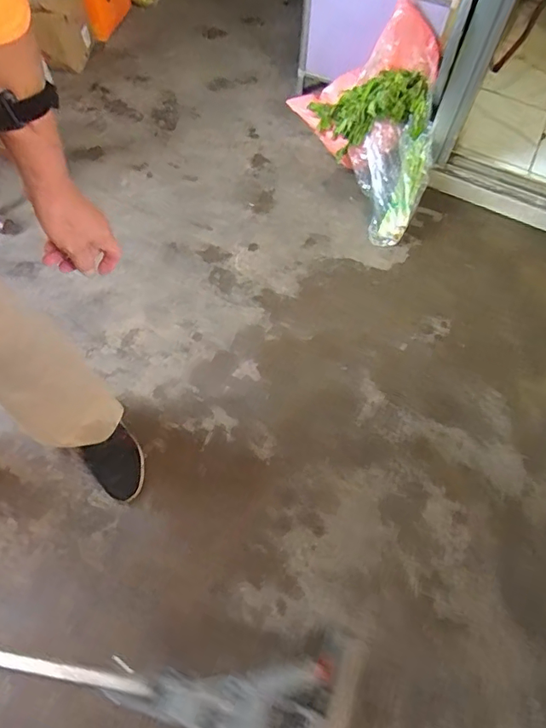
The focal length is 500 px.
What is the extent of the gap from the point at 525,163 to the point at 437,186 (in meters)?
0.241

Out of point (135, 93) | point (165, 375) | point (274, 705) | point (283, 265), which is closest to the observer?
point (274, 705)

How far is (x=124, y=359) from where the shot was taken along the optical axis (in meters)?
1.142

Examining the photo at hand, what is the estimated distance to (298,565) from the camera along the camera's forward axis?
980 millimetres

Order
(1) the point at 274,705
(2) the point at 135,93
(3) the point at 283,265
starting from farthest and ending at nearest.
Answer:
1. (2) the point at 135,93
2. (3) the point at 283,265
3. (1) the point at 274,705

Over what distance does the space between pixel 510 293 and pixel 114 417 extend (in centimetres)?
103.0

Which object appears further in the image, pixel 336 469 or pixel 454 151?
pixel 454 151

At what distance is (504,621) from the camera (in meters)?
0.969

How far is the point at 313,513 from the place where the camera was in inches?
40.13

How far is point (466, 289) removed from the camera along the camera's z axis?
1.272 m

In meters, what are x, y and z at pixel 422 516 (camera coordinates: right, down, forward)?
(0.306, 0.311, 1.032)

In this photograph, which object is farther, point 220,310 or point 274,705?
point 220,310

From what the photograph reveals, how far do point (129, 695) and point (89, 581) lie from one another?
1.181 feet

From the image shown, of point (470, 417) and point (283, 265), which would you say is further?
point (283, 265)

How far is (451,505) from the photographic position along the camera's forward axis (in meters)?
1.043

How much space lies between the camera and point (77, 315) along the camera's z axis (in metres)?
1.199

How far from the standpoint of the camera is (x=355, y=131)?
1.305 metres

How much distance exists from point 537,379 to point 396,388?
36.1 centimetres

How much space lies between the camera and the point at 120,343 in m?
1.159

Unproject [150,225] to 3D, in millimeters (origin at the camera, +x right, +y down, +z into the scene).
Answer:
(-327, -373, 1316)

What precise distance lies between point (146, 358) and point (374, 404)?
20.94 inches

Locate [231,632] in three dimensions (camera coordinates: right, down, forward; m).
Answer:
(-0.074, 0.481, 0.925)

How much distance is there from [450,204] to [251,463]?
940 mm
